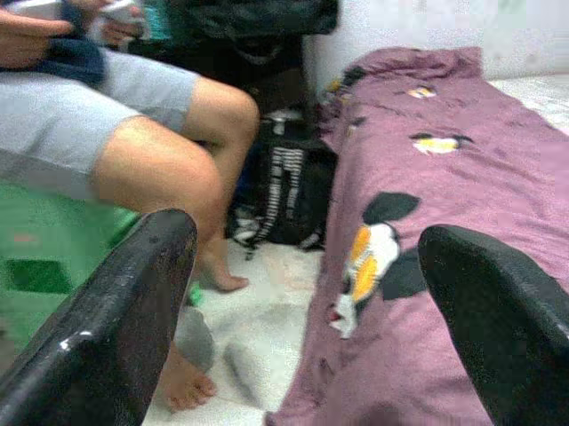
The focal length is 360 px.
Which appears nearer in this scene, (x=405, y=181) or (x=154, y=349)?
(x=154, y=349)

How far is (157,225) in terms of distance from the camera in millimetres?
84

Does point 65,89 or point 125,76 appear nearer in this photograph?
point 65,89

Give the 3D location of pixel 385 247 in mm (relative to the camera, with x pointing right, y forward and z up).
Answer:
(143, 518, -50)

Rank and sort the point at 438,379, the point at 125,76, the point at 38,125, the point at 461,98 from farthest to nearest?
the point at 461,98 → the point at 125,76 → the point at 38,125 → the point at 438,379

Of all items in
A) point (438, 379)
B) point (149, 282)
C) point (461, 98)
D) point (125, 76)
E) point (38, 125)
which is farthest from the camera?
point (461, 98)

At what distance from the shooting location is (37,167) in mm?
511

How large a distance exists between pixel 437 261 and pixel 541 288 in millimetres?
32

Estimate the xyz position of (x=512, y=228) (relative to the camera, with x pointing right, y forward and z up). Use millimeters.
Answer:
(304, 479, -21)

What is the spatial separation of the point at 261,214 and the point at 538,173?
82.7cm

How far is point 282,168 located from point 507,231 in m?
0.79

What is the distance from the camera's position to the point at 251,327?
0.96m

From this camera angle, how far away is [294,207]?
1.19 meters

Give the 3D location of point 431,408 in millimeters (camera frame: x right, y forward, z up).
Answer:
(124, 305, -168)

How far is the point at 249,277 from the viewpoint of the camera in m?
1.13

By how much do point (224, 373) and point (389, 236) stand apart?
1.846 ft

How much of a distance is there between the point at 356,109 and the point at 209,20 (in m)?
0.51

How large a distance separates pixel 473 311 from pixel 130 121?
1.798ft

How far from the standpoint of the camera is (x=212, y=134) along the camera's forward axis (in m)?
0.84

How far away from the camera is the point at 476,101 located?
1.04m

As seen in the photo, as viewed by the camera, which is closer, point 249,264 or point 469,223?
point 469,223

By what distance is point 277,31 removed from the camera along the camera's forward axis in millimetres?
1008

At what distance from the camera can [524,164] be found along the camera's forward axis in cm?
64.8
